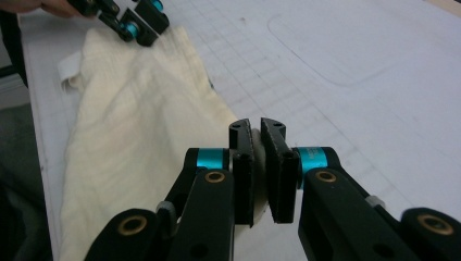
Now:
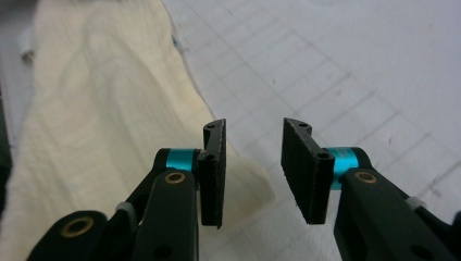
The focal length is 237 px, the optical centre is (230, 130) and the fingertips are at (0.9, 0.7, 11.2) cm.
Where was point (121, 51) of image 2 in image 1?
[165, 85]
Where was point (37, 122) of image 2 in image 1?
[80, 145]
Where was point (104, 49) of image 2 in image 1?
[152, 84]
